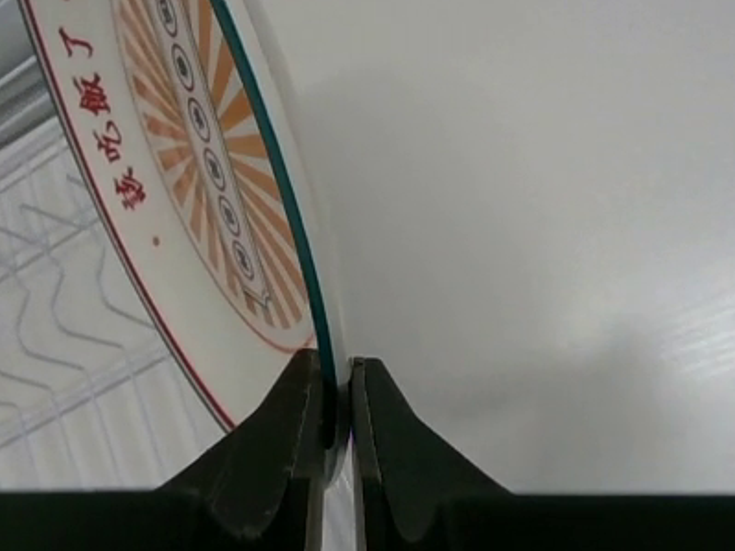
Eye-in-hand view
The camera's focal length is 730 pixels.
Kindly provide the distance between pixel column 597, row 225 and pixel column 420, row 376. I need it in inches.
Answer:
4.8 inches.
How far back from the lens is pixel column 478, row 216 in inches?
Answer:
15.7 inches.
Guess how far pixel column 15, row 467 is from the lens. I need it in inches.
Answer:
19.0 inches.
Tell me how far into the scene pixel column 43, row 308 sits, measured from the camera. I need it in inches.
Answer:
19.5 inches.
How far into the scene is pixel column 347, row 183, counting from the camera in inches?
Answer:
16.9 inches.
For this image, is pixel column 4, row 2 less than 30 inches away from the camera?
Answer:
Yes.
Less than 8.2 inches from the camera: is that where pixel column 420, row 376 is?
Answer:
No.
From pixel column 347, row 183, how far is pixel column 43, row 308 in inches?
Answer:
9.3 inches.
